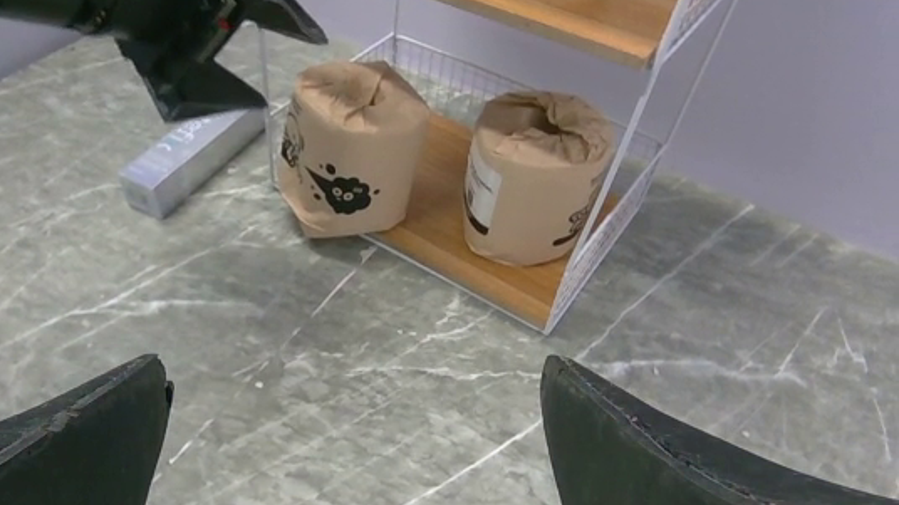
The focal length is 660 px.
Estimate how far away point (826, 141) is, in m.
0.597
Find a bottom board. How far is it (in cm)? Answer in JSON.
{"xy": [431, 239], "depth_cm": 59.5}
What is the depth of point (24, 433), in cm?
9.6
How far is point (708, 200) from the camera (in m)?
0.662
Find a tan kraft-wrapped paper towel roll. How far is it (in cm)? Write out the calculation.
Location: (542, 143)
Endpoints: (523, 264), (551, 92)
Span in the image = √((551 - 523)² + (264 - 92)²) = 174 px
True span ≈ 14.3 cm
Depth = focal length × true span / span in the image = 660 × 14.3 / 174 = 54.2 cm
